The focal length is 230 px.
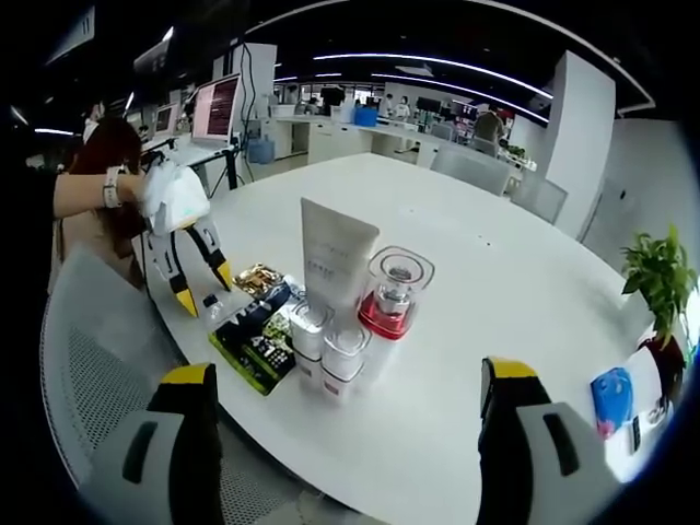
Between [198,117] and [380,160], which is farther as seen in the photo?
[380,160]

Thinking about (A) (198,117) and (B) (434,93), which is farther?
(B) (434,93)

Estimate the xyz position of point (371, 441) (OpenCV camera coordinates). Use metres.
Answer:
(0.024, 0.178, 0.177)

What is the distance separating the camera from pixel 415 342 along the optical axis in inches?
10.96

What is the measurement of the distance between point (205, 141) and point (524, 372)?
0.92m

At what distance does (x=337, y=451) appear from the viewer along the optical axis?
0.548 feet

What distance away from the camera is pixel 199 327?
259mm

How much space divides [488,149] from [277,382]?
3.89 meters

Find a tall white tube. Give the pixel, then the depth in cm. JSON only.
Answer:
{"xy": [334, 255], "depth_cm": 15.2}

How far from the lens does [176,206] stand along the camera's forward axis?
182 millimetres

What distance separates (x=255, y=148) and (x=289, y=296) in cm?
370.0

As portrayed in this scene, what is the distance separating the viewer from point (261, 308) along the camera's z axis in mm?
297

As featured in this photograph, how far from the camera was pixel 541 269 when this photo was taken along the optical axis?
0.44 m

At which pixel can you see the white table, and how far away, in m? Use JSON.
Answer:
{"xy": [481, 251], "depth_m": 0.476}

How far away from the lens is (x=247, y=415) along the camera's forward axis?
0.604 ft

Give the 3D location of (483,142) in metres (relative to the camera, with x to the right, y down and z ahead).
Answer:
(2.121, -1.862, 2.776)

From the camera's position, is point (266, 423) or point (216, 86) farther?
point (216, 86)

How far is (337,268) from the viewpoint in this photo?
0.508ft

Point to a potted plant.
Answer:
(653,273)

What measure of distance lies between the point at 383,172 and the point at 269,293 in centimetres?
73.0
